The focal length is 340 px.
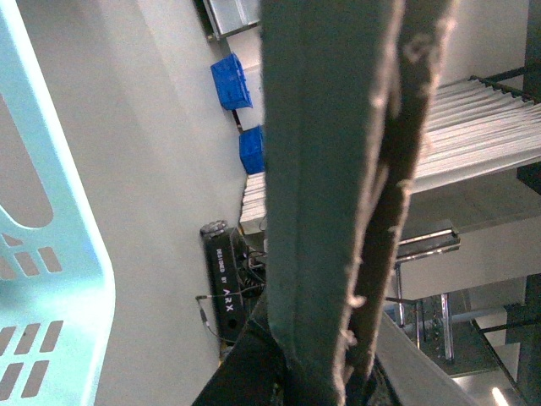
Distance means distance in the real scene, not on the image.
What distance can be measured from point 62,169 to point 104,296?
9.8 centimetres

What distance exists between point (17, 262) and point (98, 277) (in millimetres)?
55

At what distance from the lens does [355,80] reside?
0.04 meters

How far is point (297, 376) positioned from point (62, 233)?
0.708ft

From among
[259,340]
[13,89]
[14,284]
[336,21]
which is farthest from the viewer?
[14,284]

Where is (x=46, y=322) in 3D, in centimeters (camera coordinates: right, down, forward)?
(-15.6, 8.0, 23.4)

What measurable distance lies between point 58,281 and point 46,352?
0.158 feet

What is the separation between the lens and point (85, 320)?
235mm

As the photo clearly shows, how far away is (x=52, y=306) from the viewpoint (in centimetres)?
24.1

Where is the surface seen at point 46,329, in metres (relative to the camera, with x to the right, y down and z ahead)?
(-0.154, 0.084, 0.230)

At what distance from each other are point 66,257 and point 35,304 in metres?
0.04

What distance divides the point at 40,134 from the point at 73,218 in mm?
57

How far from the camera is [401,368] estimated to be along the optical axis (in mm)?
64

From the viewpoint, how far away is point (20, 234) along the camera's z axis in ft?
0.73

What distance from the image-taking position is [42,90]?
18.4cm

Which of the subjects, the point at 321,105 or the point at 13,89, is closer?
the point at 321,105

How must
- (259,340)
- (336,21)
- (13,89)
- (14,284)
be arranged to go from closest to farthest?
(336,21)
(259,340)
(13,89)
(14,284)

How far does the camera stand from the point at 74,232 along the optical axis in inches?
8.83

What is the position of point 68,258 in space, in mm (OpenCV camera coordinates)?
(-143, 35, 236)

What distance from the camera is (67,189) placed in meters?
0.21

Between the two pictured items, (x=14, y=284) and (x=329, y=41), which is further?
(x=14, y=284)

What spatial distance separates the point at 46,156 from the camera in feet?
0.63

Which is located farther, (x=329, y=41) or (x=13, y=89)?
(x=13, y=89)
